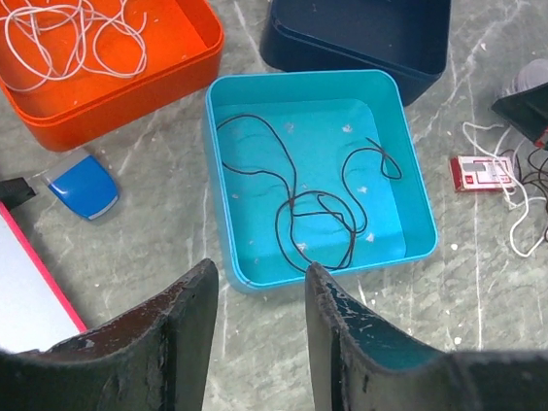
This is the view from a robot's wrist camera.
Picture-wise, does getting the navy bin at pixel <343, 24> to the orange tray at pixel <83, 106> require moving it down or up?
down
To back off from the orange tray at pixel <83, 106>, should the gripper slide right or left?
right
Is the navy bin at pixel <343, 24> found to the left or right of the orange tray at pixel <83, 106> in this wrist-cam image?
right
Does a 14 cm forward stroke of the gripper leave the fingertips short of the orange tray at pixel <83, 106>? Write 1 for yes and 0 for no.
1
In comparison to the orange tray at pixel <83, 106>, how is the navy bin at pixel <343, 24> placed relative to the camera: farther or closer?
farther
